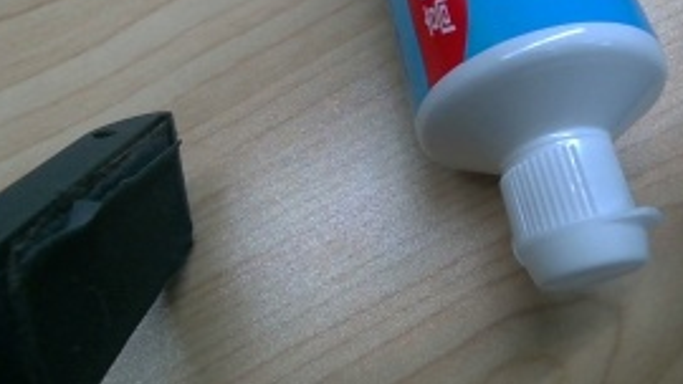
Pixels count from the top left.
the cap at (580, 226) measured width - 15 mm
